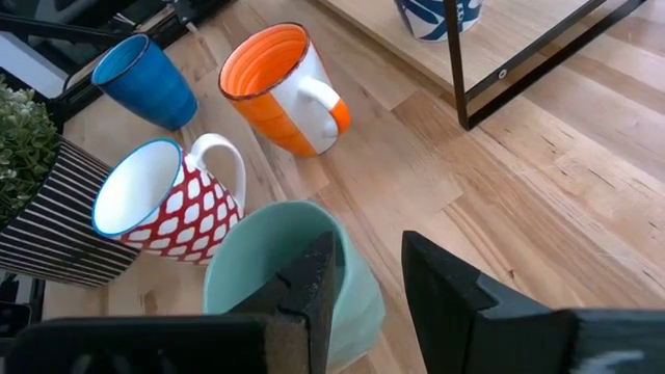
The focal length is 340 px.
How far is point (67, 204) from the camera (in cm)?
30.1
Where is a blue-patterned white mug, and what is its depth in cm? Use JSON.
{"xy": [421, 16], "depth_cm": 27.2}
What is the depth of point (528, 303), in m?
0.06
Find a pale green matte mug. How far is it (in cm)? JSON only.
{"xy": [266, 239], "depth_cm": 21.7}
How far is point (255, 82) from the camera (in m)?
0.32
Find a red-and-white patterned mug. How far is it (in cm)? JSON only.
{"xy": [167, 211], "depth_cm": 23.3}
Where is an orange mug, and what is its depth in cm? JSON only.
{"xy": [275, 87], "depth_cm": 25.2}
